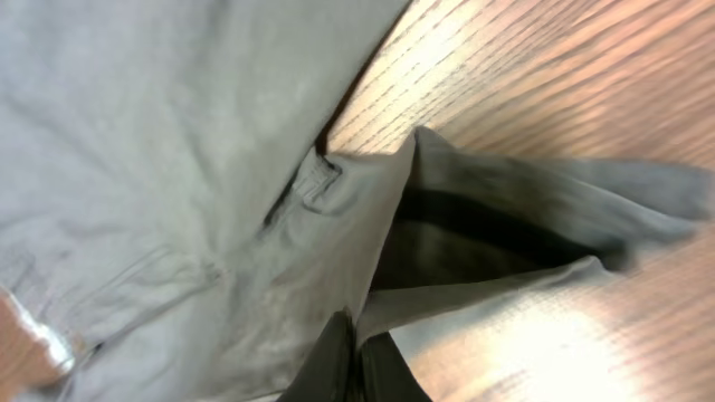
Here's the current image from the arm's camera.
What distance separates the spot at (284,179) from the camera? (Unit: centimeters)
about 25.2cm
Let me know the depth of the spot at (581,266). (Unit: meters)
about 0.215m
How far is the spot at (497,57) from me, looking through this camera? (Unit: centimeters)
about 20.4cm
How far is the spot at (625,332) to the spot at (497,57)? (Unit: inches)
about 7.2in
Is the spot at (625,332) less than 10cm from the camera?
no
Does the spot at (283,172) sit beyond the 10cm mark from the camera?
yes
